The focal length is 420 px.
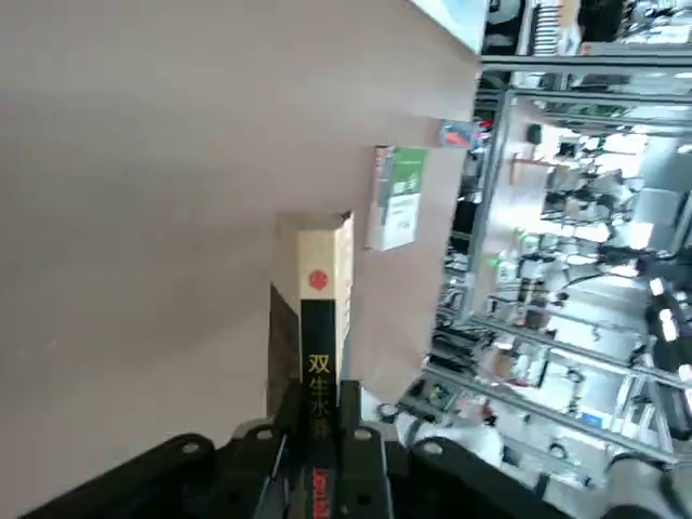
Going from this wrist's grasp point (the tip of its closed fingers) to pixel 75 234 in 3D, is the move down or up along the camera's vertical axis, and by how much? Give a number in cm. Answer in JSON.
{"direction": "up", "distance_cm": 8.2}

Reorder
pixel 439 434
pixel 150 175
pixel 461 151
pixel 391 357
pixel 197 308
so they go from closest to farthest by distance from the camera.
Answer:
1. pixel 150 175
2. pixel 197 308
3. pixel 439 434
4. pixel 391 357
5. pixel 461 151

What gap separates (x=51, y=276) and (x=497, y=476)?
17.89 inches

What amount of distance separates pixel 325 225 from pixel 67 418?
47.9 centimetres

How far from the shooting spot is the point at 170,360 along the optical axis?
0.565m

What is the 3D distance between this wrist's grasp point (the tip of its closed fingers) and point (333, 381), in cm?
2.5

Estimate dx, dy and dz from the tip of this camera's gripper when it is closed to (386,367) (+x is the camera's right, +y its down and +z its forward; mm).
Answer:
(131, 272, 1178)

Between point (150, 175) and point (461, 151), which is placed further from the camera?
point (461, 151)

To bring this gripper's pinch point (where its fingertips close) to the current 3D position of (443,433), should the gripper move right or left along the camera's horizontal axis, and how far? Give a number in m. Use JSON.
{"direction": "right", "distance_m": 0.205}

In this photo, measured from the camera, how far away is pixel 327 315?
0.134 meters

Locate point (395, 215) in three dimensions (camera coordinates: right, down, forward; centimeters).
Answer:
(11.1, -11.8, 99.1)

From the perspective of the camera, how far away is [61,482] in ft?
1.543

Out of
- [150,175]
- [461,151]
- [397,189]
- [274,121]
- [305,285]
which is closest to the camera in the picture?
[305,285]

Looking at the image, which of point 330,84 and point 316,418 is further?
point 330,84

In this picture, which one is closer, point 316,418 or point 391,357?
point 316,418

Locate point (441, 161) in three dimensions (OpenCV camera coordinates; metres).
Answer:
(0.292, -0.325, 1.308)

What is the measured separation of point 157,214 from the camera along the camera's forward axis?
0.495m

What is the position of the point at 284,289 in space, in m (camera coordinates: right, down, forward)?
(-0.022, 0.008, 0.149)

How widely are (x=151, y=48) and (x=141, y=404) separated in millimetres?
427

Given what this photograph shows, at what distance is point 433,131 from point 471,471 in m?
1.198

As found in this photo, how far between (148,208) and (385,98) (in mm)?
602

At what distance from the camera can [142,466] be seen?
0.095m

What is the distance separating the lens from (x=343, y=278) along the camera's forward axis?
153 millimetres

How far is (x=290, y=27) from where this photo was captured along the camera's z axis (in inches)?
23.84

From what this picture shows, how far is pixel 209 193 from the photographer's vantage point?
0.554m

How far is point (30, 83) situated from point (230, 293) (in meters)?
0.356

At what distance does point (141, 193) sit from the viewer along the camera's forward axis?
1.538ft
